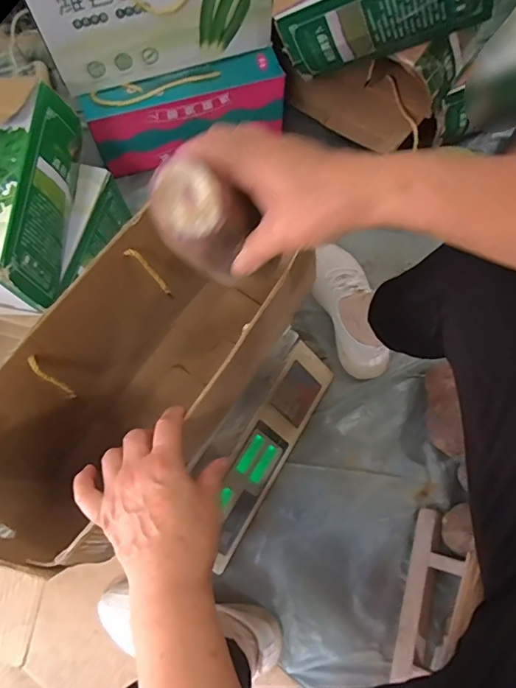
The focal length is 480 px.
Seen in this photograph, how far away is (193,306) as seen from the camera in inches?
26.52

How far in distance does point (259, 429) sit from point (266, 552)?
0.179m

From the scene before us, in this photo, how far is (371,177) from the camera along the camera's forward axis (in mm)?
274

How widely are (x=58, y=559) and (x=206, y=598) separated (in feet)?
0.416

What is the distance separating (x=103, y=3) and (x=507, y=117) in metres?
0.751

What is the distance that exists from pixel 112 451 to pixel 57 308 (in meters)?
0.144

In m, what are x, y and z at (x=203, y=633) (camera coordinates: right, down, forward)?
(-0.031, 0.168, 0.275)

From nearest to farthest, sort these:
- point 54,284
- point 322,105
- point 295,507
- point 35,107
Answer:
point 35,107
point 54,284
point 295,507
point 322,105

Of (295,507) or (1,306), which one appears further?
(295,507)

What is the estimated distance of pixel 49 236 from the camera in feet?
1.973

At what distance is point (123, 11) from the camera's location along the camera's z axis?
0.687 m

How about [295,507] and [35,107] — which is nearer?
[35,107]

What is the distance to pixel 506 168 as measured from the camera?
0.888 feet

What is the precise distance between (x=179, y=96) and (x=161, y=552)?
2.425 feet

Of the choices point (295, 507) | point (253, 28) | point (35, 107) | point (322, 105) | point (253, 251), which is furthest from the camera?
point (322, 105)

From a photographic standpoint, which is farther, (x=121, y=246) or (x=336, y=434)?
(x=336, y=434)

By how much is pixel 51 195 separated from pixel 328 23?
437 millimetres

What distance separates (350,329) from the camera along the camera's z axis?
0.707 meters

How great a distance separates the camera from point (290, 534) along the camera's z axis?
68.9 centimetres

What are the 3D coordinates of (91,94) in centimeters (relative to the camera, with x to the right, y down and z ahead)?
(-27.2, -40.9, 77.8)

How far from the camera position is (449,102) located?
0.821 metres

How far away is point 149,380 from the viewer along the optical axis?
24.98 inches

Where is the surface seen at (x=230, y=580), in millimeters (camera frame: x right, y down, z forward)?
(-39, 332, 666)
